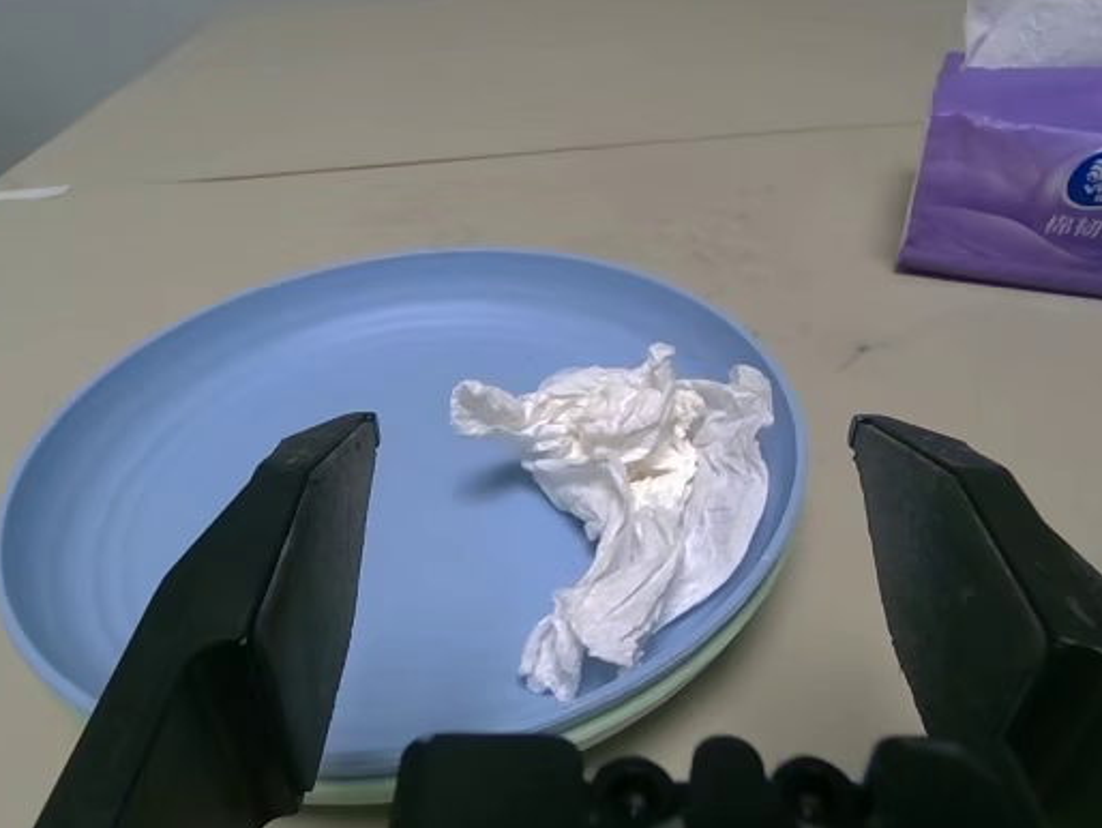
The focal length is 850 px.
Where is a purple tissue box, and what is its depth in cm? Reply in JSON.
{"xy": [1081, 181], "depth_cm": 27.9}
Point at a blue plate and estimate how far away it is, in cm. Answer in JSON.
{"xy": [153, 449], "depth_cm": 23.8}
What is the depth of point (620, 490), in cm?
19.0
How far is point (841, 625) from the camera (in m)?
0.190
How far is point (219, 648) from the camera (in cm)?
7.6
